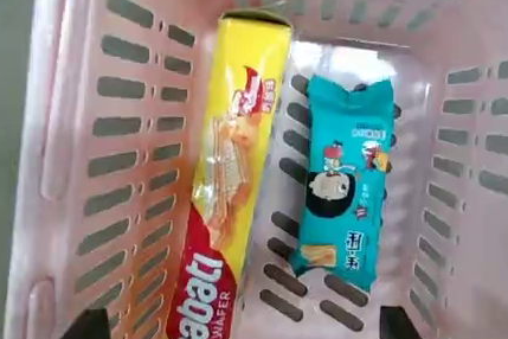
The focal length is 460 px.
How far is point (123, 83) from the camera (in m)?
0.199
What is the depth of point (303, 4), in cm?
24.9
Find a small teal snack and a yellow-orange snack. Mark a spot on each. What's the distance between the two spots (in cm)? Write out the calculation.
Small teal snack: at (352, 121), depth ≈ 26.6 cm
Yellow-orange snack: at (252, 44), depth ≈ 20.5 cm
Difference in the image plane ≈ 6.3 cm
Depth difference = 26.6 - 20.5 = 6.1 cm
Distance = sqrt(difference in the image plane^2 + depth difference^2) = sqrt(6.3^2 + 6.1^2) = 8.8 cm
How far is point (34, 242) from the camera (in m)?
0.163
